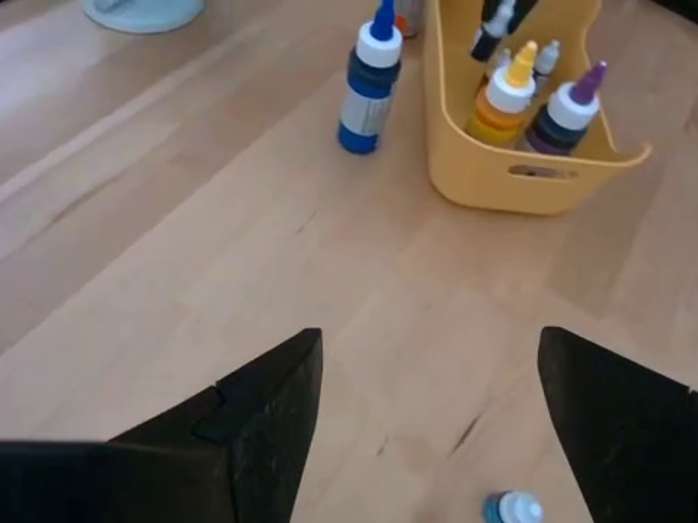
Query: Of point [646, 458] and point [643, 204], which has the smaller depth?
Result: point [646, 458]
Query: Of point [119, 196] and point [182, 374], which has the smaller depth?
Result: point [182, 374]
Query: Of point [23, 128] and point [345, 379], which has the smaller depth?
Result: point [345, 379]
